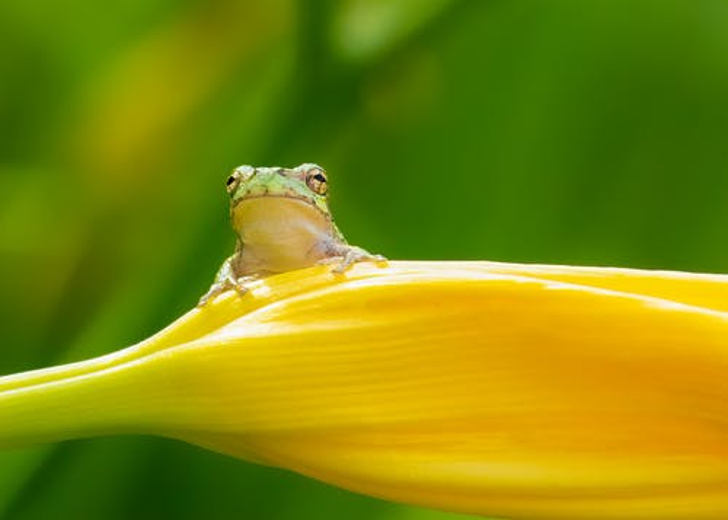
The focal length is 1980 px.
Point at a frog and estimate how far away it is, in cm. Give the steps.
Location: (281, 227)
Edges: (200, 299), (329, 210)
Span in the image = √((329 − 200)² + (299 − 210)²) = 157 px
True span ≈ 1.9 cm
Distance = focal length × true span / span in the image = 1980 × 1.9 / 157 = 24.0 cm
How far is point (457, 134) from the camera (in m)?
0.270
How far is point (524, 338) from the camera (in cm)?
16.1
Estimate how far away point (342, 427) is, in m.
0.159
